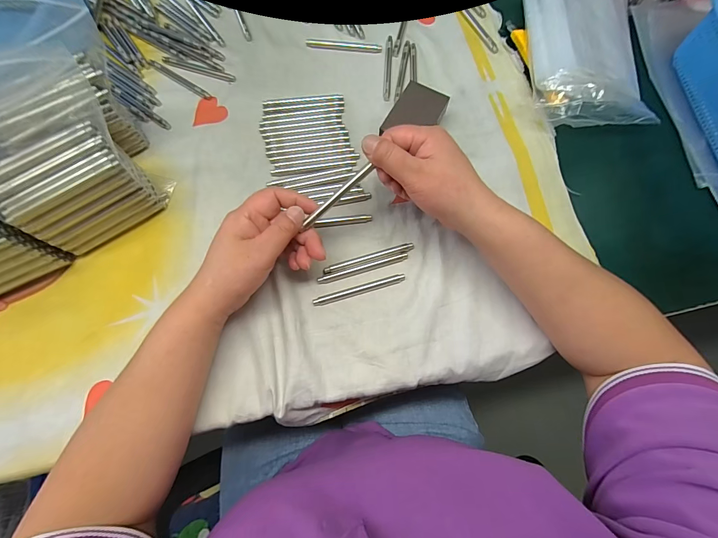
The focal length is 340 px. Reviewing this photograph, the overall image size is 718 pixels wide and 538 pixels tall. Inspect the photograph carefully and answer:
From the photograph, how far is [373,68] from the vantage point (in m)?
0.417

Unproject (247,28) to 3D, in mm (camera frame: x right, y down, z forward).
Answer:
(-141, -305, 431)

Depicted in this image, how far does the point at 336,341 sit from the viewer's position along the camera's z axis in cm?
32.2

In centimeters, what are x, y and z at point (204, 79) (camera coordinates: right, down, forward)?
(-18.5, -22.7, 40.7)

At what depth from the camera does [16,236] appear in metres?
0.281

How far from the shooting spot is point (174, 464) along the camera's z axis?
0.901ft

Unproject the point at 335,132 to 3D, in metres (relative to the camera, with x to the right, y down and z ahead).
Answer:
(-0.027, -0.156, 0.386)

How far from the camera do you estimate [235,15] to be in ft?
1.431

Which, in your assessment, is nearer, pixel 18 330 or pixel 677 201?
pixel 18 330

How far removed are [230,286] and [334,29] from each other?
370 millimetres

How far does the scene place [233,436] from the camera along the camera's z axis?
47.5 cm

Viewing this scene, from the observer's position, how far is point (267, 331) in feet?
1.055

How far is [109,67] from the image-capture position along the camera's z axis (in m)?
0.405

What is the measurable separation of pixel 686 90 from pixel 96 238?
2.238ft

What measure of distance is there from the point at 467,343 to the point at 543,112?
288mm

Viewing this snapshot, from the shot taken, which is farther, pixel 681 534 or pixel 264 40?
pixel 264 40

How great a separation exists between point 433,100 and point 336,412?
1.148 ft

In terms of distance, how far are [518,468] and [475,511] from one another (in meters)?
0.046

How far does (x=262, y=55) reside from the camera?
42.0 cm

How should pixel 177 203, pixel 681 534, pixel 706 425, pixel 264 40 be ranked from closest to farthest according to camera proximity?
pixel 681 534 < pixel 706 425 < pixel 177 203 < pixel 264 40

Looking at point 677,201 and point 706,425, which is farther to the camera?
point 677,201

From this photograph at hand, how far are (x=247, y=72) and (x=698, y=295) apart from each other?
1.815 ft

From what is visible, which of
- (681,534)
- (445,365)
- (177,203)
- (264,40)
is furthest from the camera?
(264,40)
